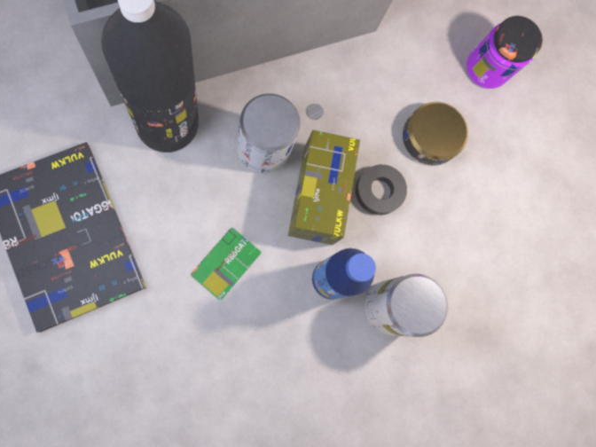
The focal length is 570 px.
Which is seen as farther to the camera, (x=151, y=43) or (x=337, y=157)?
(x=337, y=157)

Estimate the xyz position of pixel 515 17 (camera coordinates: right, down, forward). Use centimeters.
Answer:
(28.7, -27.3, 77.6)

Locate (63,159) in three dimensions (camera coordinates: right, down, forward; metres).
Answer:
(-0.312, -0.086, 0.744)

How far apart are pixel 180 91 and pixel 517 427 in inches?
24.08

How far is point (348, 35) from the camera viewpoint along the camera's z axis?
0.834m

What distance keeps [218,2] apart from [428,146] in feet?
1.131

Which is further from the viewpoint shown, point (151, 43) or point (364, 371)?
point (364, 371)

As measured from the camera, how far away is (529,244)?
32.57 inches

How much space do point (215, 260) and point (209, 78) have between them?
0.849 feet

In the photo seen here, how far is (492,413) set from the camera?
0.778 meters

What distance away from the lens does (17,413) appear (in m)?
0.696

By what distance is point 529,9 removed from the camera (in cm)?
89.4

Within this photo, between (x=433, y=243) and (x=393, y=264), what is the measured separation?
0.214ft

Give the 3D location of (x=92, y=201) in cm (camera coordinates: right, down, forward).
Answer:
(-27.0, -2.9, 74.0)

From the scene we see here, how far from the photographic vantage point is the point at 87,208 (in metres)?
0.737

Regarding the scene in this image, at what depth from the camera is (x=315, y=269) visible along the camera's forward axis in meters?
0.768

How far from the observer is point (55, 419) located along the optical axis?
70.1 cm

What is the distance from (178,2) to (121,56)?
105 millimetres

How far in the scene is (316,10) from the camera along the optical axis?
721mm

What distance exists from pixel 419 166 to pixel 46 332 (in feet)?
1.815
